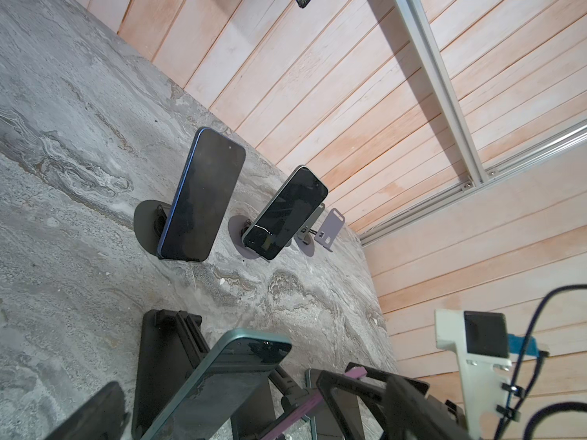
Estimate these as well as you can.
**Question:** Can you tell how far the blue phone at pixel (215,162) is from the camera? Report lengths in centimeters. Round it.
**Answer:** 29 centimeters

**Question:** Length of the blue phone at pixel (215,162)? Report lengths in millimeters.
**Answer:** 140 millimeters

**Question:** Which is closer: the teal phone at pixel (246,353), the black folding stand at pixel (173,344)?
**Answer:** the teal phone

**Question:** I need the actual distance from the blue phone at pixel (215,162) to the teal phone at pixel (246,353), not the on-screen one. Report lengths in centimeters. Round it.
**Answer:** 19 centimeters

